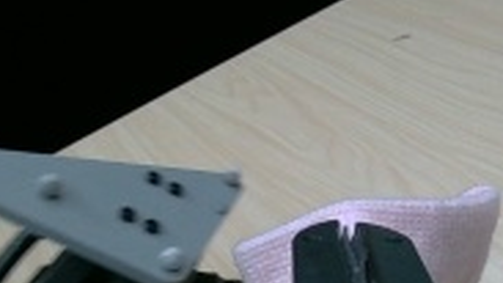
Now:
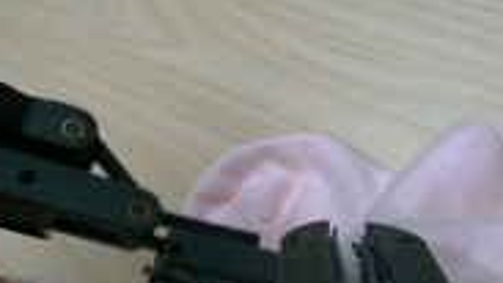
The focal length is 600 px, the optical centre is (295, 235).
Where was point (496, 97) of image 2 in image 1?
out of view
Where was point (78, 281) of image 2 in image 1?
out of view
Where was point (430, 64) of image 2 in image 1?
out of view
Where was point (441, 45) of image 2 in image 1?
out of view
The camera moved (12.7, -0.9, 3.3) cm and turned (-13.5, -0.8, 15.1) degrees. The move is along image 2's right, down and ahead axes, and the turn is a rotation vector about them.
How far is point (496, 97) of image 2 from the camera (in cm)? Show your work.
Same point in image 1: out of view, so can't triangulate
Depth ≈ 20.8 cm
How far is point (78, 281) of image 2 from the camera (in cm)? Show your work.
Same point in image 1: out of view, so can't triangulate
Depth ≈ 24.4 cm
